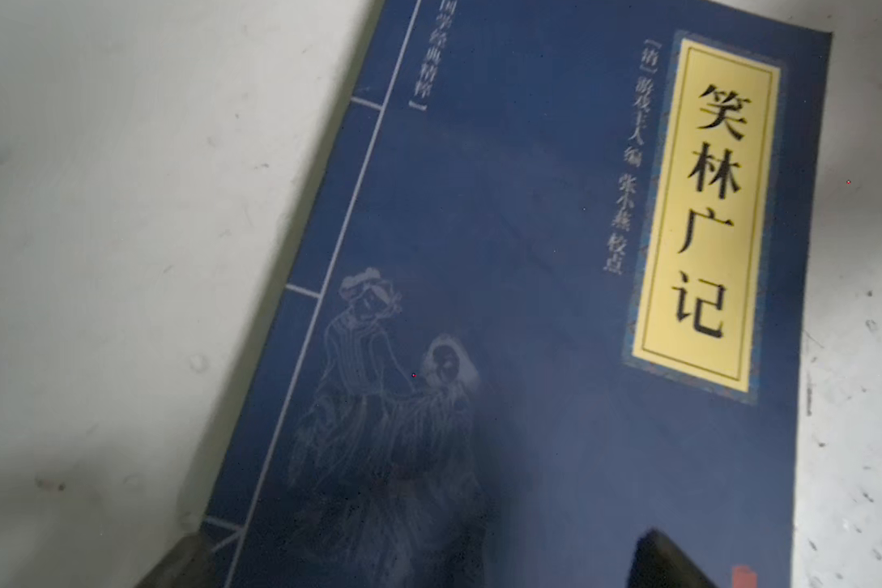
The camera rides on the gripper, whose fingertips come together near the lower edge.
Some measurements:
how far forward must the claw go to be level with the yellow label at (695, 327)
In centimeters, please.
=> 5.3 centimeters
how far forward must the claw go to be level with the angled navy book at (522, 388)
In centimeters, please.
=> 3.9 centimeters
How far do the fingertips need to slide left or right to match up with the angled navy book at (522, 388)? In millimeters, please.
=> 24 millimeters right
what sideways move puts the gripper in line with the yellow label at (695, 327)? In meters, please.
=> 0.070 meters right
